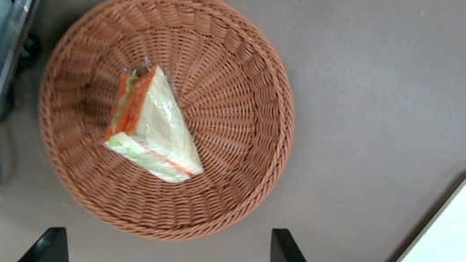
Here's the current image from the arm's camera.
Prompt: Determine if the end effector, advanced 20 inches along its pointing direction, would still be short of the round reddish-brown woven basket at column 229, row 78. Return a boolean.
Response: false

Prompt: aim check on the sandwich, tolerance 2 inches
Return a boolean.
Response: true

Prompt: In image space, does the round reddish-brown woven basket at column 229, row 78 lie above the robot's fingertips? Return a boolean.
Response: true

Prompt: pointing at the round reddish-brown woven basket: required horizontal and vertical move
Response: right 2.0 inches, then up 2.5 inches

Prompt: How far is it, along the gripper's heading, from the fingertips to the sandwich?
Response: about 6.5 inches

